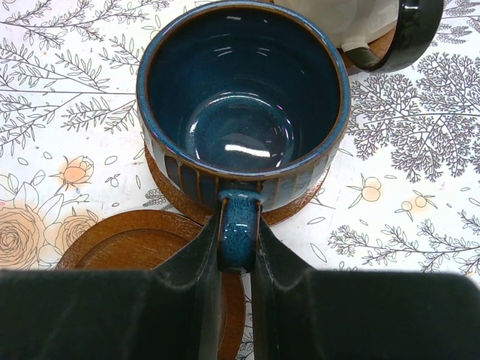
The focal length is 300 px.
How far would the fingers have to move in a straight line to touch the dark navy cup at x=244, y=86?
About 69 mm.
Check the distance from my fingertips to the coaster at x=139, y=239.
Roughly 58 mm.
